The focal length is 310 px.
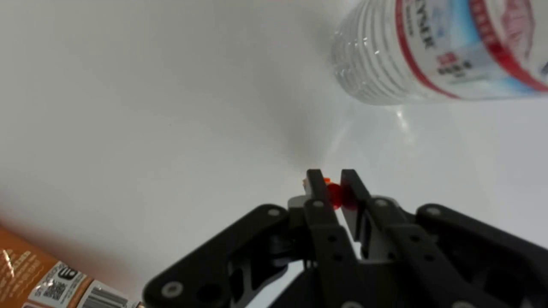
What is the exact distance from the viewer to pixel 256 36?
0.649ft

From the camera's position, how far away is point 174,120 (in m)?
0.203

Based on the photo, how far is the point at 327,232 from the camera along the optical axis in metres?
0.100

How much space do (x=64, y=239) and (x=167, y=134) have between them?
10.0 cm

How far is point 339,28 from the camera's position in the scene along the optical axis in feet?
0.644

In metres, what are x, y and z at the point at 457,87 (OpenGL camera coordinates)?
(0.055, 0.021, -0.096)

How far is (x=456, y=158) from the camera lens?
0.728ft

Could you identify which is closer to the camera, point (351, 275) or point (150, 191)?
point (351, 275)

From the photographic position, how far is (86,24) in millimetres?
189

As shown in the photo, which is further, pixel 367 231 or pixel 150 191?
pixel 150 191

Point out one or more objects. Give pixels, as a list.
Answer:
- small orange toy (336, 196)

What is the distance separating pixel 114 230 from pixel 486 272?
0.209 meters

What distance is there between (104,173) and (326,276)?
0.586ft

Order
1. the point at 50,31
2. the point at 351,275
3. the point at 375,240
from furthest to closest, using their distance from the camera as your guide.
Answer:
the point at 50,31, the point at 375,240, the point at 351,275

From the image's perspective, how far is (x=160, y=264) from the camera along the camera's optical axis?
219mm

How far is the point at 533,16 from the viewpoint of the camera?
0.062 meters

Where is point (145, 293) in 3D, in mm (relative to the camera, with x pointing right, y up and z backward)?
(-33, -35, -80)

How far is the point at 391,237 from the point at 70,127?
0.651 ft
